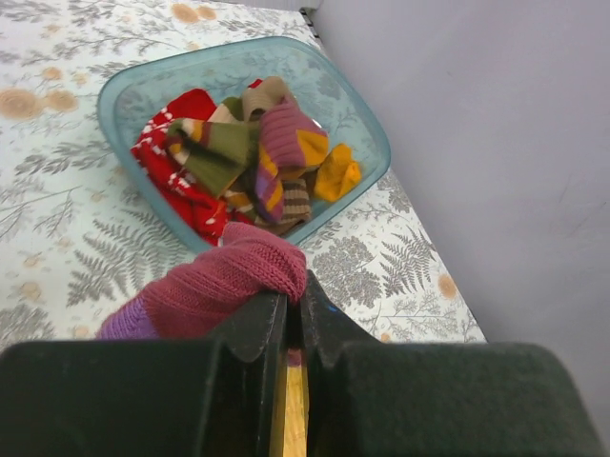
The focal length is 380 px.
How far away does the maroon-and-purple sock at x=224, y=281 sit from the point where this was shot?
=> Around 12.0 cm
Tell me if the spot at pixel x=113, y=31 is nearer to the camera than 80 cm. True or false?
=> True
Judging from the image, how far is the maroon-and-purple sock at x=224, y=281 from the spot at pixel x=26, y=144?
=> Around 37.4 cm
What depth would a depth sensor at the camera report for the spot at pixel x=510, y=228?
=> Around 56.8 cm
